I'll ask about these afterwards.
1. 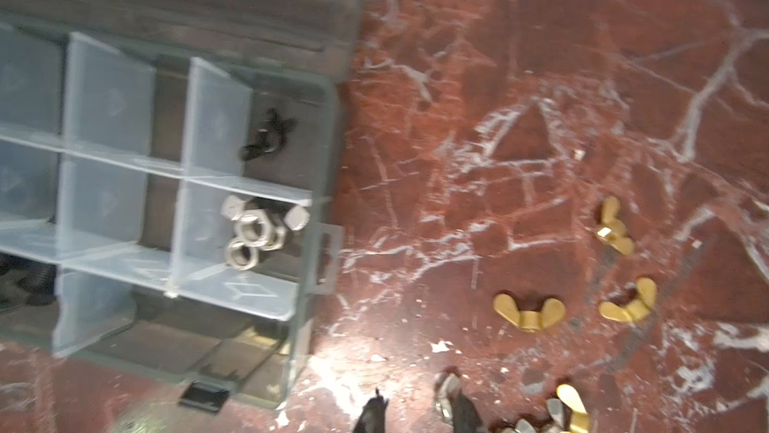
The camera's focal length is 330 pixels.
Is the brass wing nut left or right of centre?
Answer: Right
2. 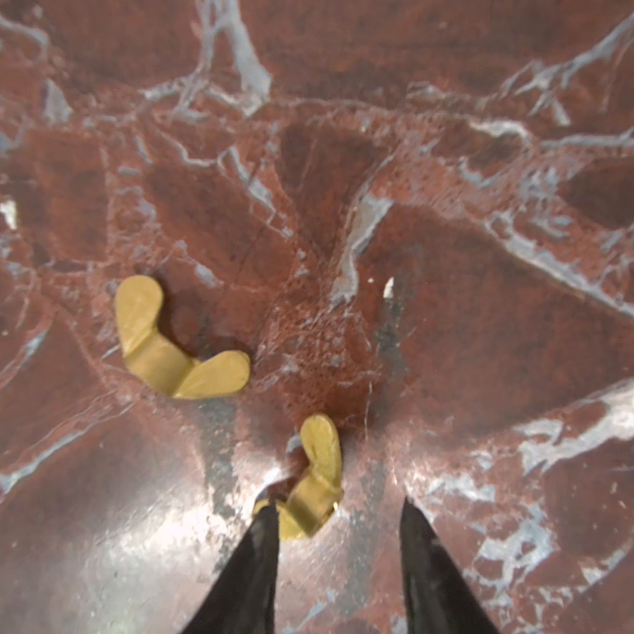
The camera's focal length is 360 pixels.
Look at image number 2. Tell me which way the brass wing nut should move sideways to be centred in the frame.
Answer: Right
